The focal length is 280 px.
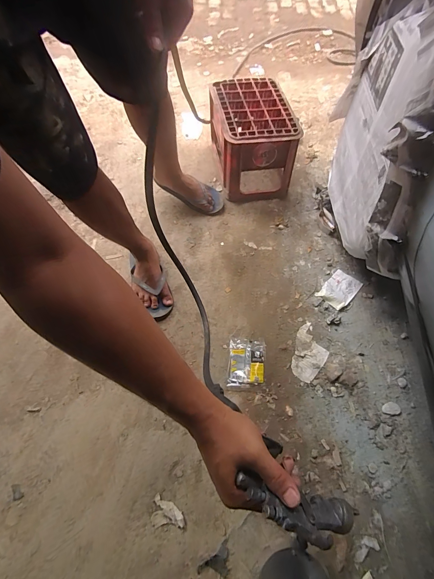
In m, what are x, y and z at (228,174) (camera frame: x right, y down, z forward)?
(0.053, -0.422, 1.099)

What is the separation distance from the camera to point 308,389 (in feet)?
2.625

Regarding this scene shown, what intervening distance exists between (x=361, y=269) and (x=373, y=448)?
59.3 centimetres

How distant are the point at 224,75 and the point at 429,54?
1425mm

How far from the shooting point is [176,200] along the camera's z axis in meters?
1.165

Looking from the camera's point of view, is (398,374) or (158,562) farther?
(398,374)

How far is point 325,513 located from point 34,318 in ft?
1.198

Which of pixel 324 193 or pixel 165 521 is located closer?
pixel 165 521

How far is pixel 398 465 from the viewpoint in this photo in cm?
68.5

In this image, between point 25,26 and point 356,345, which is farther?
point 356,345

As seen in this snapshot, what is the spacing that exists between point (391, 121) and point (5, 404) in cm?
126.3

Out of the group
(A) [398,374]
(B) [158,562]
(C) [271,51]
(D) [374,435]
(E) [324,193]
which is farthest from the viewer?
(C) [271,51]

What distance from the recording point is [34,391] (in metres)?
0.841

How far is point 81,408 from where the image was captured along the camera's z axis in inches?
31.73

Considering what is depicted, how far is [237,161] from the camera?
104.6 cm

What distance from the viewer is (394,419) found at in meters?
0.744

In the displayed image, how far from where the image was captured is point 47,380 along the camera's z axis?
85.7 centimetres

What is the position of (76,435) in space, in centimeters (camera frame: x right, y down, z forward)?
(-37.0, 39.5, 76.6)

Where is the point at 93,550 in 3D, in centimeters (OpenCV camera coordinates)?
(-28.3, 60.6, 63.7)

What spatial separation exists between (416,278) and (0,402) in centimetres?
111.2

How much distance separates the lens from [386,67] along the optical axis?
2.494 feet

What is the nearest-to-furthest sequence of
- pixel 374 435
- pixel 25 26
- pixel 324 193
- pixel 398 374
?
1. pixel 25 26
2. pixel 374 435
3. pixel 398 374
4. pixel 324 193

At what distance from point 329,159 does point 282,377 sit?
1.040 metres
